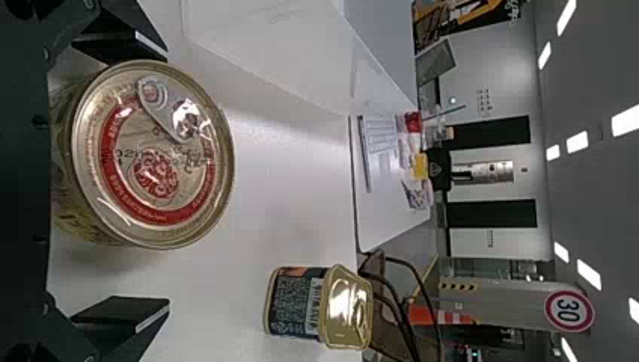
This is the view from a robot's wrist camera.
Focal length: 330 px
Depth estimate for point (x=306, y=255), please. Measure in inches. 11.7 inches
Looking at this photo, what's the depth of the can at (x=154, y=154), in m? 0.129 meters
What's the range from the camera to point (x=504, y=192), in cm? 667.7 centimeters
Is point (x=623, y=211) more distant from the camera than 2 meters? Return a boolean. true
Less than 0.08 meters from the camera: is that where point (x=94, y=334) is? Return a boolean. false
